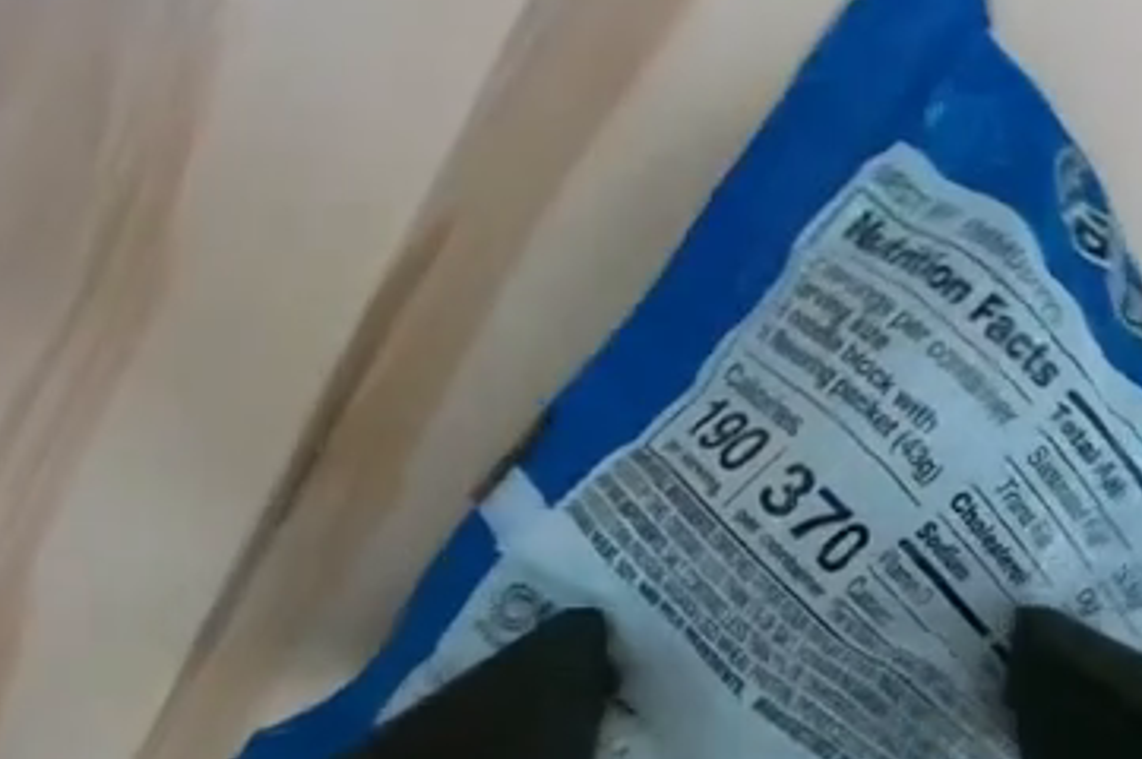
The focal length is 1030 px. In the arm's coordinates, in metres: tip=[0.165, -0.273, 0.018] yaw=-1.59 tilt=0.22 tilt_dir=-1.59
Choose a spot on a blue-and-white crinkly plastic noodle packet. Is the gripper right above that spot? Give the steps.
Blue-and-white crinkly plastic noodle packet: pixel (953, 501)
Spot straight below the gripper: (800, 654)
Offset right in the picture ≈ 0.014 m
Offset up in the picture ≈ 0.018 m
Picture right, in the arm's axes = (cos(yaw), sin(yaw)) = (cos(-1.59), sin(-1.59)) = (-0.019, -1.000)
Picture up, in the arm's axes = (-sin(yaw), cos(yaw)) = (1.000, -0.019)
Move = offset right × picture right + offset up × picture up = 0.014 × (-0.019, -1.000) + 0.018 × (1.000, -0.019) = (0.018, -0.014) m
New position = tip + move = (0.165, -0.273) + (0.018, -0.014) = (0.183, -0.287) m
Length of the move = √(0.018² + (-0.014)²) = 0.023 m
Lined up (within 0.02 m)? 0.023 ≥ 0.02, so no
